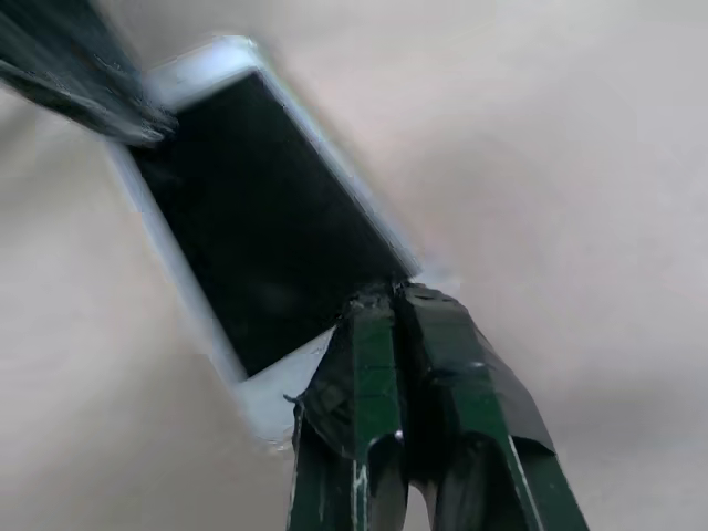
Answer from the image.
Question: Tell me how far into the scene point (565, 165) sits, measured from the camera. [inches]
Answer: It's 4.5 inches away.

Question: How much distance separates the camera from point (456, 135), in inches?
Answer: I'd say 4.7 inches.

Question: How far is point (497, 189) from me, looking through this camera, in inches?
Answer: 4.5 inches or so.

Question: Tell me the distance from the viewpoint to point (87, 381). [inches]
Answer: About 4.4 inches from the camera.

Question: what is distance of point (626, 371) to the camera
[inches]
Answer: Depth: 3.7 inches.

